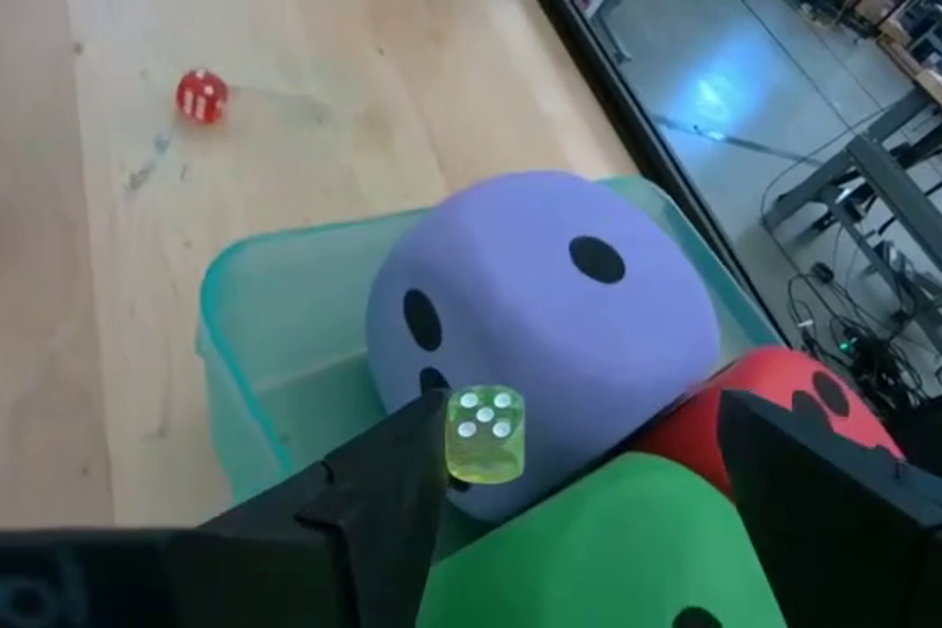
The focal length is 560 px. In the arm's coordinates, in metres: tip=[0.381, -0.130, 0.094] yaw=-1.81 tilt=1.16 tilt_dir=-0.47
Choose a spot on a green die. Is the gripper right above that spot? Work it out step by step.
Green die: at (578, 550)
Spot straight below the gripper: (414, 563)
Gap right in the picture ~ 0.011 m
Gap up in the picture ~ -0.018 m, ignoring height (the point only appears above the landing spot because of the viewpoint)
Picture right, in the arm's axes = (cos(yaw), sin(yaw)) = (cos(-1.81), sin(-1.81)) = (-0.237, -0.972)
Picture up, in the arm's axes = (-sin(yaw), cos(yaw)) = (0.972, -0.237)
Move = gap right * picture right + gap up * picture up = 0.011 * (-0.237, -0.972) + (-0.018) * (0.972, -0.237) = (-0.020, -0.006) m
New position = tip + move = (0.381, -0.130) + (-0.020, -0.006) = (0.361, -0.136) m
Length of the move = sqrt((-0.020)**2 + (-0.006)**2) = 0.021 m
Lined up (within 0.02 m)? 0.021 >= 0.02, so no
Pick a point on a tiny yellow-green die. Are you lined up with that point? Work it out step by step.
Tiny yellow-green die: at (485, 433)
Spot straight below the gripper: (414, 563)
Gap right in the picture ~ -0.017 m, ignoring height (the point only appears right of the landing spot because of the viewpoint)
Gap up in the picture ~ -0.005 m, ignoring height (the point only appears above the landing spot because of the viewpoint)
Picture right, in the arm's axes = (cos(yaw), sin(yaw)) = (cos(-1.81), sin(-1.81)) = (-0.237, -0.972)
Picture up, in the arm's axes = (-sin(yaw), cos(yaw)) = (0.972, -0.237)
Move = gap right * picture right + gap up * picture up = -0.017 * (-0.237, -0.972) + (-0.005) * (0.972, -0.237) = (-0.001, 0.018) m
New position = tip + move = (0.381, -0.130) + (-0.001, 0.018) = (0.380, -0.112) m
Length of the move = sqrt((-0.001)**2 + 0.018**2) = 0.018 m
Lined up (within 0.02 m)? 0.018 < 0.02, so yes
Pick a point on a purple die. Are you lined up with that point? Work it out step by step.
Purple die: at (527, 314)
Spot straight below the gripper: (414, 563)
Gap right in the picture ~ -0.007 m, ignoring height (the point only appears right of the landing spot because of the viewpoint)
Gap up in the picture ~ 0.030 m
Picture right, in the arm's axes = (cos(yaw), sin(yaw)) = (cos(-1.81), sin(-1.81)) = (-0.237, -0.972)
Picture up, in the arm's axes = (-sin(yaw), cos(yaw)) = (0.972, -0.237)
Move = gap right * picture right + gap up * picture up = -0.007 * (-0.237, -0.972) + 0.030 * (0.972, -0.237) = (0.031, 0.000) m
New position = tip + move = (0.381, -0.130) + (0.031, 0.000) = (0.412, -0.130) m
Length of the move = sqrt(0.031**2 + 0.000**2) = 0.031 m
Lined up (within 0.02 m)? 0.031 >= 0.02, so no
